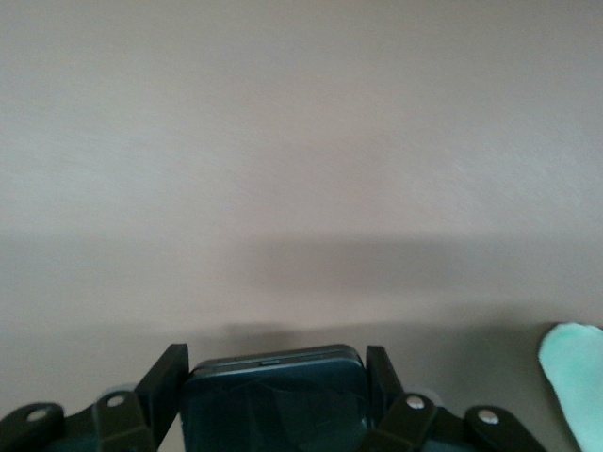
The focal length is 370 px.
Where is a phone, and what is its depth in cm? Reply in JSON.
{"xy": [296, 400], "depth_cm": 13.4}
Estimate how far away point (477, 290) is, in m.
0.22
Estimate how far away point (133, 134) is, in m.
0.20
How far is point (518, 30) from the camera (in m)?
0.21
